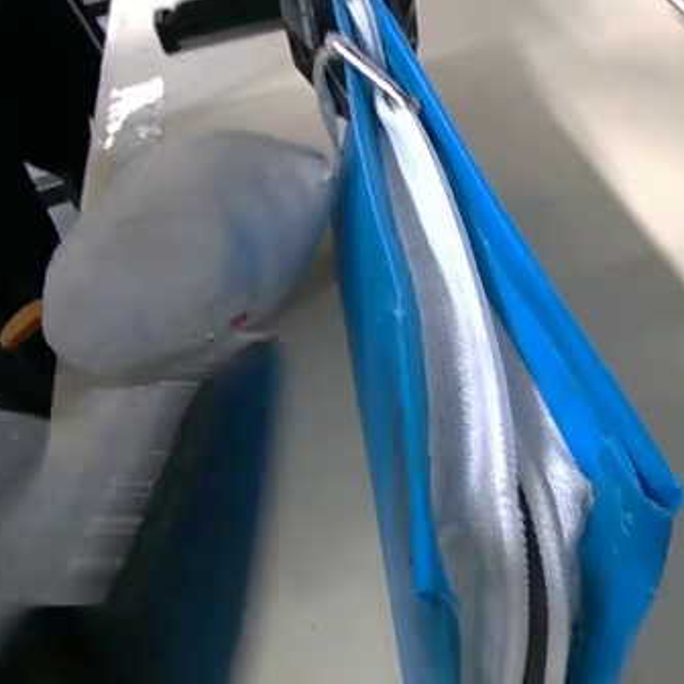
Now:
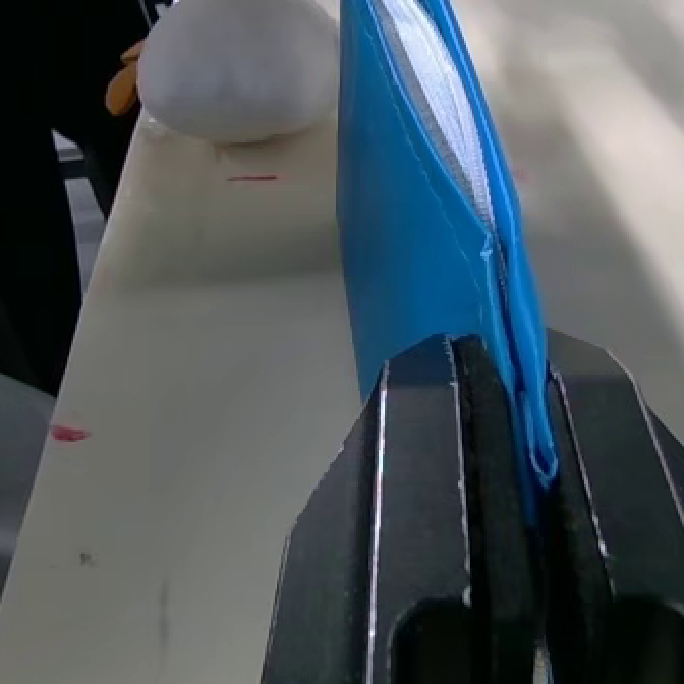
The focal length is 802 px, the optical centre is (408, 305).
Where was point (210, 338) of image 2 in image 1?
hidden
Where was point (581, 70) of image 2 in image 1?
[494, 35]
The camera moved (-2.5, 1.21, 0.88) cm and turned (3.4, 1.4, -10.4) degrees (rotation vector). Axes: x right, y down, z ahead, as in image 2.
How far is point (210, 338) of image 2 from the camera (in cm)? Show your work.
Match in image 1: hidden, so can't triangulate
Depth by eye ~ 21.0 cm
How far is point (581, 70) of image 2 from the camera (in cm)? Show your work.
Match in image 1: (494, 35)
Lens distortion: small
With the camera's turn undone = (494, 35) rotated by (-3.4, -1.4, 10.4) degrees = (515, 105)
Disparity in x = 515 - 581 = -66 px
Pixels from centre = 515 - 408 = 107 px
Depth = (focal length * move right - pixels from centre * move ahead) / disparity = (802 * (-2.5) - 107 * 0.88) / (-66) = (-2005 - 94.16) / (-66) = -2099.16 / (-66) = 31.8 cm
